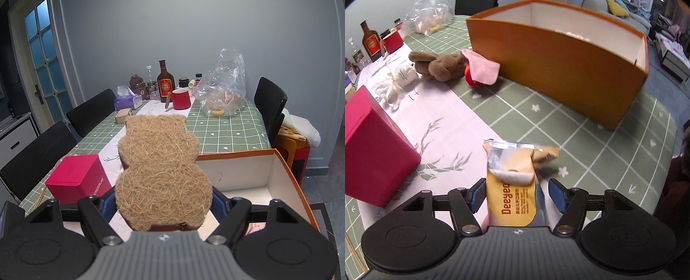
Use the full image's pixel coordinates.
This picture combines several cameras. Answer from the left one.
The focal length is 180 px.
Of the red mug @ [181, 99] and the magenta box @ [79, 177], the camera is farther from the red mug.
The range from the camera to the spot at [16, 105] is 162.6 centimetres.
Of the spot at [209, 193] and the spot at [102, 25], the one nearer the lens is the spot at [209, 193].
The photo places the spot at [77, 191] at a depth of 33.5 centimetres.
